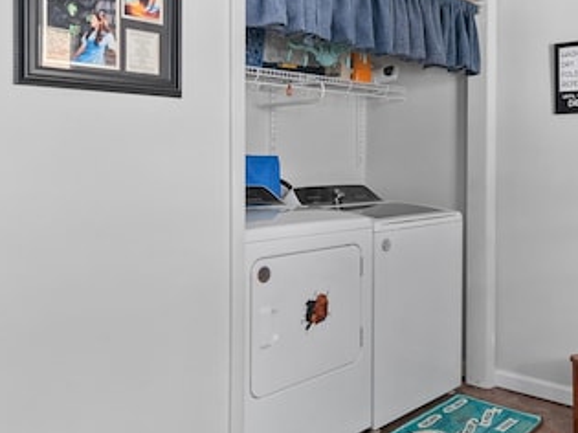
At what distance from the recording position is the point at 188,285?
83.0 inches

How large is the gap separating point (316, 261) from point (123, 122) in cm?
101

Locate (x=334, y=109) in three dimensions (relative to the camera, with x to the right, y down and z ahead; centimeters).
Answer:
(27, -64, 367)

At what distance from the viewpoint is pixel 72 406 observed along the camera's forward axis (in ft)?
6.25

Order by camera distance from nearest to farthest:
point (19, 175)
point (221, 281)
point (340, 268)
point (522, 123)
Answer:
point (19, 175) < point (221, 281) < point (340, 268) < point (522, 123)

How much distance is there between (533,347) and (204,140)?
217 cm

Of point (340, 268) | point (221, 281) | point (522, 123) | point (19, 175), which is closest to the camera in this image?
point (19, 175)

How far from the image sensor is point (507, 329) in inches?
132

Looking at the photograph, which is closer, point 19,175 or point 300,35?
point 19,175

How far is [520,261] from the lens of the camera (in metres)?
3.26

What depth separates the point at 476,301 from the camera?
3397 mm

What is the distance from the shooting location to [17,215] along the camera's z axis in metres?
1.74

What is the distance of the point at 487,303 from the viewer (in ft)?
11.0

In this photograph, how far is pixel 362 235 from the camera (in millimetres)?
2743

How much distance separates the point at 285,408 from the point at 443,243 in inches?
45.6

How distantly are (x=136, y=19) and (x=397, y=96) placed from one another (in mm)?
2076

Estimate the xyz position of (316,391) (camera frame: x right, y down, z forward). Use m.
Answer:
(0.13, 0.70, 2.64)

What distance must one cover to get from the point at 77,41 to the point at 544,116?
230 cm

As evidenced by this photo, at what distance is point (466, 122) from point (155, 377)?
2132 millimetres

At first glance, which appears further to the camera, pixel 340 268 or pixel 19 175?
pixel 340 268

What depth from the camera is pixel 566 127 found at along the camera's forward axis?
300 centimetres

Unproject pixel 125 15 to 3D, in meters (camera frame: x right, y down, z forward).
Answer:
(-0.47, -0.59, 1.86)

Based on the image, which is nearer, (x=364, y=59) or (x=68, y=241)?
(x=68, y=241)
